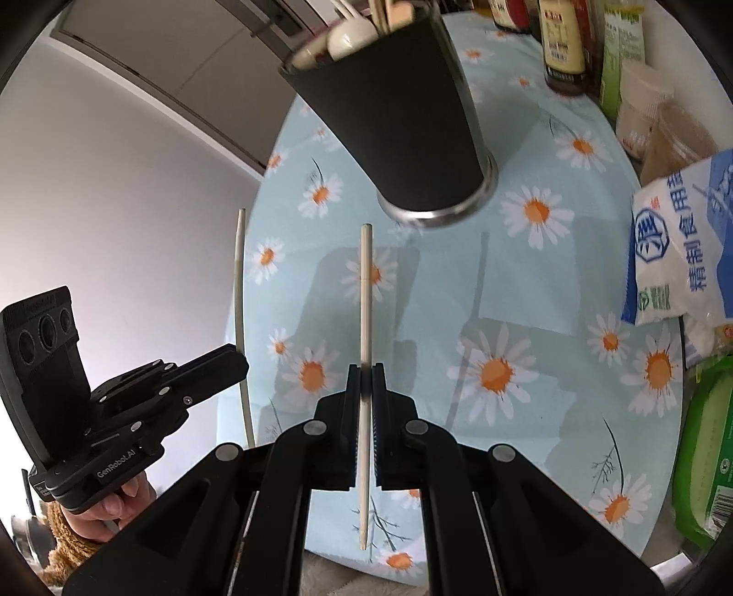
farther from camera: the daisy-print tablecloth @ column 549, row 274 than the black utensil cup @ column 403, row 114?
Yes.

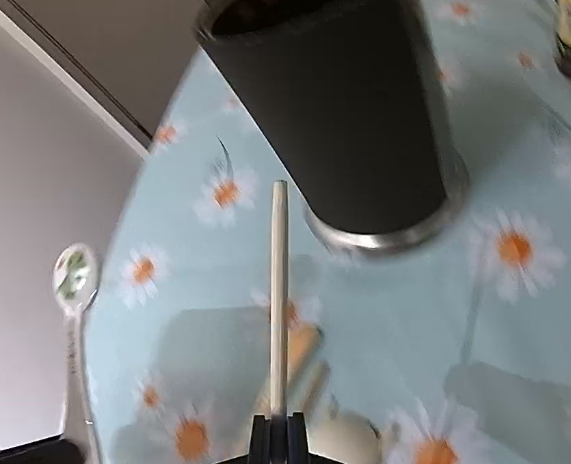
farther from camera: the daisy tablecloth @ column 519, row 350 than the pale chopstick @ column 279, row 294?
Yes.

